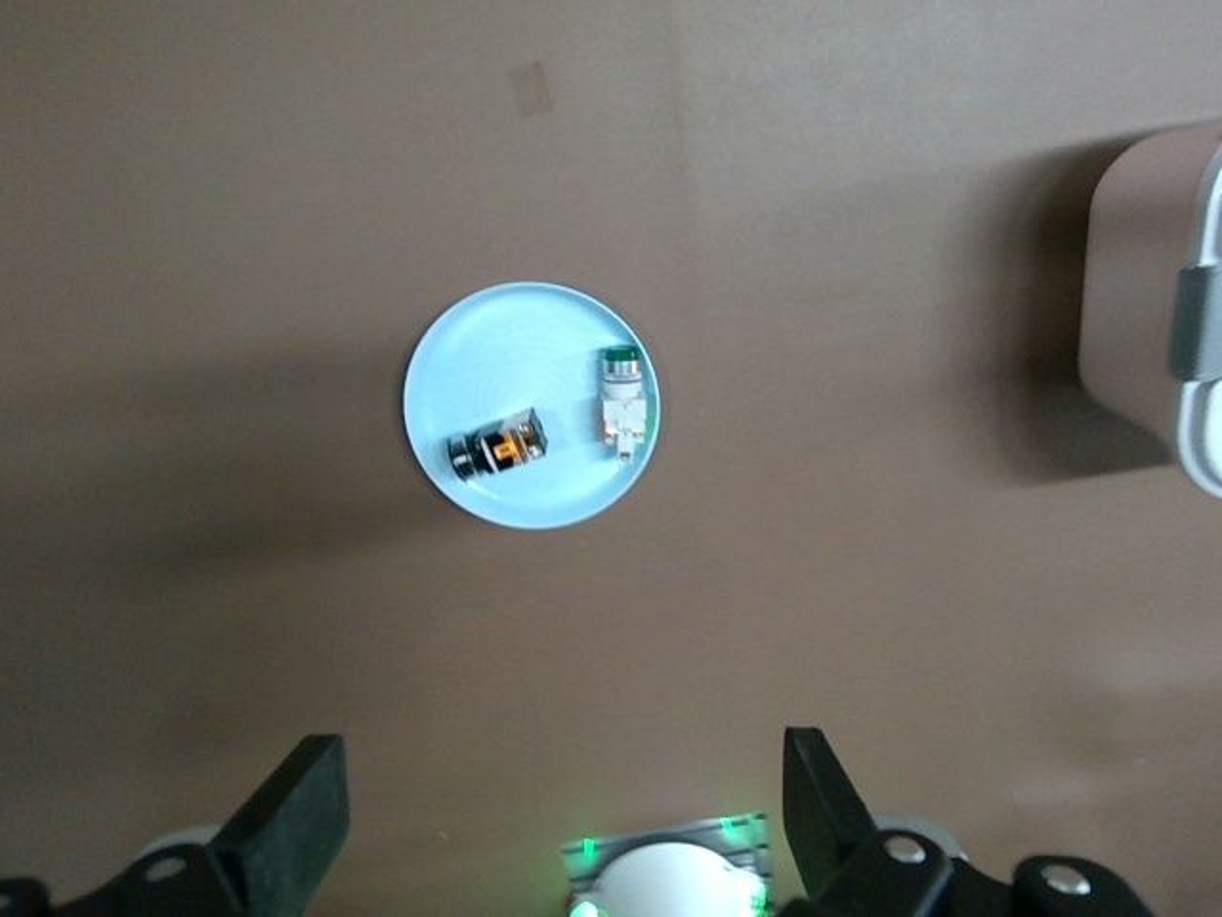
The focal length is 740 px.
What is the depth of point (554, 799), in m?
0.681
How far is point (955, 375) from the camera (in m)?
0.565
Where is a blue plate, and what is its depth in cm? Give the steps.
Position in the image: (516, 348)
Endpoints: (531, 283), (531, 528)
Size in the image = 528 − 283 = 245 px
Real size ≈ 18.3 cm
Distance from the camera = focal length × real size ÷ size in the image = 740 × 18.3 ÷ 245 = 55.3 cm
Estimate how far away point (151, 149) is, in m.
0.478
